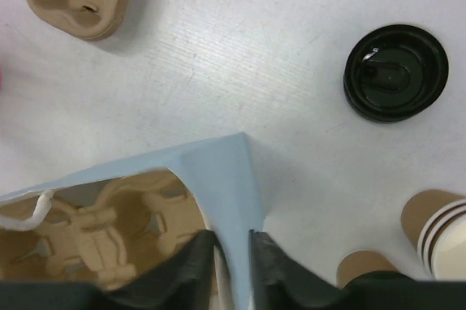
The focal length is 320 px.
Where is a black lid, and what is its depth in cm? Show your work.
Pixel: (395, 70)
Edges: (374, 31), (415, 113)
Apparent size = √((415 - 374)² + (113 - 31)²) = 92 px
Actual size ≈ 8.8 cm
Distance = focal length × actual size / apparent size = 320 × 8.8 / 92 = 30.6 cm
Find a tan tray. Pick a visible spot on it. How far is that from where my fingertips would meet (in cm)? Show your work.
Where the fingertips would meet: pixel (226, 218), depth ≈ 14.9 cm
Tan tray: pixel (89, 12), depth ≈ 35.2 cm
Ahead = object depth - fingertip depth = 35.2 - 14.9 = 20.3 cm
Right of the fingertips ≈ -15.7 cm
Down from the fingertips ≈ -20.3 cm
Distance = √(ahead² + right² + down²) = √(20.3² + (-15.7)² + (-20.3)²) = 32.7 cm
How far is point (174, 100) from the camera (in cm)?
38.2
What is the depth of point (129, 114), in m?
0.394
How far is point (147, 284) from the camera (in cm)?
8.0
